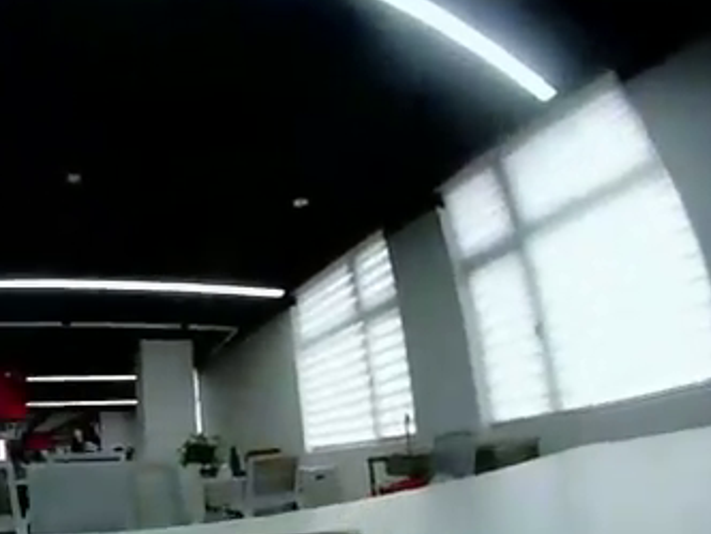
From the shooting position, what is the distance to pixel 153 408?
5.157 metres

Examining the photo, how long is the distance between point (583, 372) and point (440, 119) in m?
1.811

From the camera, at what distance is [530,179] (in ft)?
9.098

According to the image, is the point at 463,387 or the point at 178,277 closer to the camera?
the point at 463,387

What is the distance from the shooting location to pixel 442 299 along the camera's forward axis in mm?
3327

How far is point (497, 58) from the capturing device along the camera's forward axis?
6.605 ft

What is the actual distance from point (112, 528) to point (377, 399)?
305.4cm

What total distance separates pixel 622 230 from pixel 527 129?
0.945m

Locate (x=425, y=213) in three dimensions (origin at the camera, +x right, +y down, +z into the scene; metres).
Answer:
(0.554, -0.434, 3.564)

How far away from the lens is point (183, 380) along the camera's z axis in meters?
5.615

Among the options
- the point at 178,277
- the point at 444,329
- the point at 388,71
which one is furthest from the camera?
the point at 178,277

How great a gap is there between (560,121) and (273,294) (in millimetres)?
3328

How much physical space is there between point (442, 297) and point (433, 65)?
164.5 cm

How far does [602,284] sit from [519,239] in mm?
670

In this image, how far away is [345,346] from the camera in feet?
14.089

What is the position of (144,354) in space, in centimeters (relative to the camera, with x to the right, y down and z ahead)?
(-275.0, 108.9, 540.0)

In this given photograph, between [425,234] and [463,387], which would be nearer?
[463,387]

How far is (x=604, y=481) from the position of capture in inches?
30.45

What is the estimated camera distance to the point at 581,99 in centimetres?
243.0

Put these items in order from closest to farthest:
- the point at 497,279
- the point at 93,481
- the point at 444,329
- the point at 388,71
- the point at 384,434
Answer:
the point at 93,481
the point at 388,71
the point at 497,279
the point at 444,329
the point at 384,434

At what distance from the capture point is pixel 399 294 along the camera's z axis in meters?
3.723

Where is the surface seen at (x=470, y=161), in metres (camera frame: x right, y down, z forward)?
(0.856, -0.795, 3.231)

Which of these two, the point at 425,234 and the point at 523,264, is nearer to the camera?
the point at 523,264
